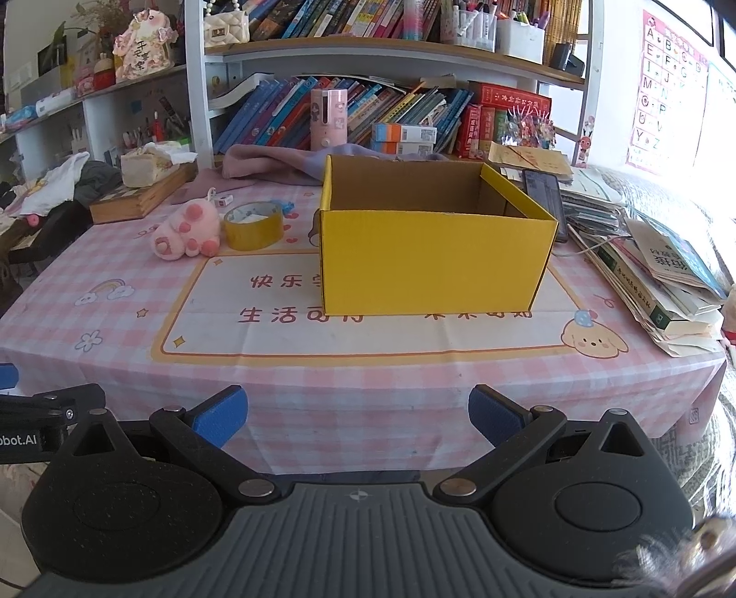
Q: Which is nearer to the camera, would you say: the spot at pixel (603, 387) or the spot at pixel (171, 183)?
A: the spot at pixel (603, 387)
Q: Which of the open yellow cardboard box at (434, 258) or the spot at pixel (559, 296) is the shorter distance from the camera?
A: the open yellow cardboard box at (434, 258)
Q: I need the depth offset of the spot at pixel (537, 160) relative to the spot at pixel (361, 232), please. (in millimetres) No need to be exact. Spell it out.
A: three hundred six millimetres
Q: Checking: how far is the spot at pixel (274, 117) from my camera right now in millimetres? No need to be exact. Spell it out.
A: seven hundred forty-four millimetres
